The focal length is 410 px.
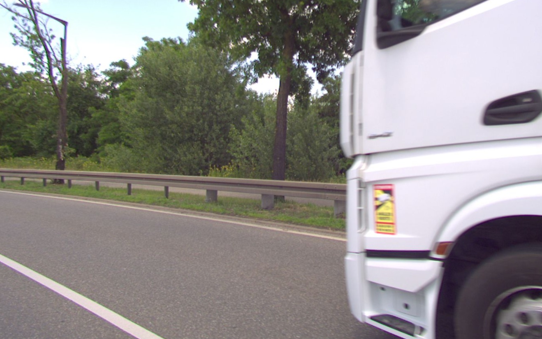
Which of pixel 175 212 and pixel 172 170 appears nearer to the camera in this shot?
pixel 175 212

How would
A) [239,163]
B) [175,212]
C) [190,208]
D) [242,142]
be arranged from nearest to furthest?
[175,212] → [190,208] → [239,163] → [242,142]

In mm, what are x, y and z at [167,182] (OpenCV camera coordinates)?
(-4928, 570, 20324)

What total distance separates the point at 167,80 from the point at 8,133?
3597cm

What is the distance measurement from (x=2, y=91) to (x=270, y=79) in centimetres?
4825

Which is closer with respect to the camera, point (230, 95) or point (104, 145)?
point (230, 95)

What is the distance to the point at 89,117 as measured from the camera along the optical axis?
42454 mm

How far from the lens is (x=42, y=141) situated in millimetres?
40487

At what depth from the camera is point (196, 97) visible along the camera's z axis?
19.5 meters

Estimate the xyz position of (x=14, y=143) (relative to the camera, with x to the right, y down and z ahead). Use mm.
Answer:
(-28654, -2918, 48740)

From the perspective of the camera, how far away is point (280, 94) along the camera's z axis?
9.67 meters

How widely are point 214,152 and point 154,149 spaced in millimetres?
3635

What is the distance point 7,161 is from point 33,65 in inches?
1177

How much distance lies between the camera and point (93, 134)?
133 feet

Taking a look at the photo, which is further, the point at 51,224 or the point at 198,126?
the point at 198,126

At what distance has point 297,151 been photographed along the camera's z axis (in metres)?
16.3

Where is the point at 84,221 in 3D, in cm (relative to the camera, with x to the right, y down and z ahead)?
(-485, 130, 1131)

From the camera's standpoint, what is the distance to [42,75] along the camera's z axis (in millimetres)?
17641

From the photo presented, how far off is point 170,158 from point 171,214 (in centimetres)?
953

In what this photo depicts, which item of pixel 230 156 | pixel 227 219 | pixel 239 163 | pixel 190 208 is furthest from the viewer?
pixel 230 156

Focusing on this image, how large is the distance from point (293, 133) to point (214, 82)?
214 inches

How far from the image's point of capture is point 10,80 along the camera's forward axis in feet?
157

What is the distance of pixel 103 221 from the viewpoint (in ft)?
36.1
